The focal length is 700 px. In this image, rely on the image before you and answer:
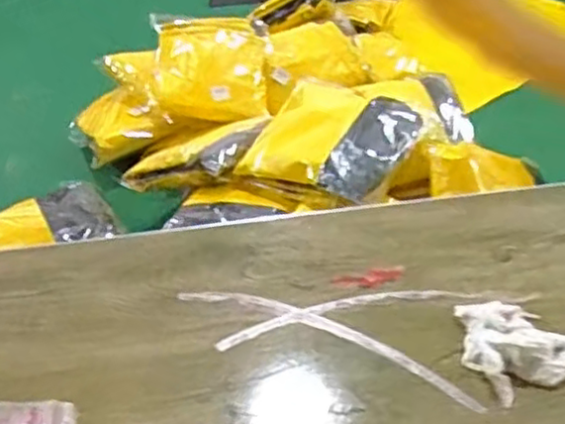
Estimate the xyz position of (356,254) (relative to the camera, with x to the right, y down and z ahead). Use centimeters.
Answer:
(7.1, 4.1, 68.5)

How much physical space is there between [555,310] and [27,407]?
0.447 m

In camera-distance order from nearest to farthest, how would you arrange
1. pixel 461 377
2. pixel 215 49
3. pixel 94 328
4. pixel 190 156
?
pixel 461 377
pixel 94 328
pixel 190 156
pixel 215 49

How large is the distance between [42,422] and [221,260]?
0.230 metres

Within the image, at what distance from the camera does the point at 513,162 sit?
120.3cm

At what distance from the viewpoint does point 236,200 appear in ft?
4.158

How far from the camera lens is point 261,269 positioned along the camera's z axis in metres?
0.677

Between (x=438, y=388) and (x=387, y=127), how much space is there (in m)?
0.670

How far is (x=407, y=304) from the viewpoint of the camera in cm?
63.2

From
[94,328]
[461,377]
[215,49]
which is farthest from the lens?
[215,49]

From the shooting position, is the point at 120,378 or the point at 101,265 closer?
the point at 120,378

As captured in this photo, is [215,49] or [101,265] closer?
[101,265]

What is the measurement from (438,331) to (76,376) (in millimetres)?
313

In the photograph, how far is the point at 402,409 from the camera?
543 millimetres

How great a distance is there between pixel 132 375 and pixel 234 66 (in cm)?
111.0

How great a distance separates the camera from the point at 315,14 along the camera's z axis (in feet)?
6.373

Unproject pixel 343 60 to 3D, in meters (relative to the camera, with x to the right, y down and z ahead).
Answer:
(0.141, -0.349, 1.661)

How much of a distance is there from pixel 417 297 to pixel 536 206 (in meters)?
0.169

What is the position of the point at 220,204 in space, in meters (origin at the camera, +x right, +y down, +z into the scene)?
(-0.113, -0.013, 1.269)

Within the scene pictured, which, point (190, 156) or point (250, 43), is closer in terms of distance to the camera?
point (190, 156)

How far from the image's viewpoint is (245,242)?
0.701 m

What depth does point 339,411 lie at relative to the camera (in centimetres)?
54.5

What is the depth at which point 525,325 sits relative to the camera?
593mm
